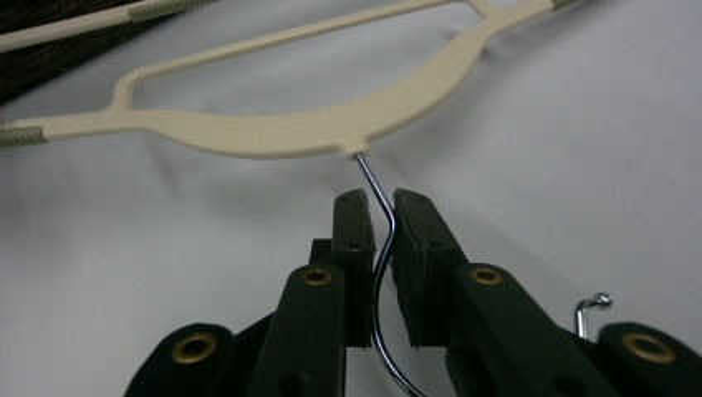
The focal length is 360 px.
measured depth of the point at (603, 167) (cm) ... 12.0
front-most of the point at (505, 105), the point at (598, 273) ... point at (598, 273)
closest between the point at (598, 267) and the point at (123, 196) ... point at (598, 267)
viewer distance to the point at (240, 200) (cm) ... 14.2
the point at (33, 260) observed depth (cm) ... 14.6
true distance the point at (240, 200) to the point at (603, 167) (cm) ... 13.1
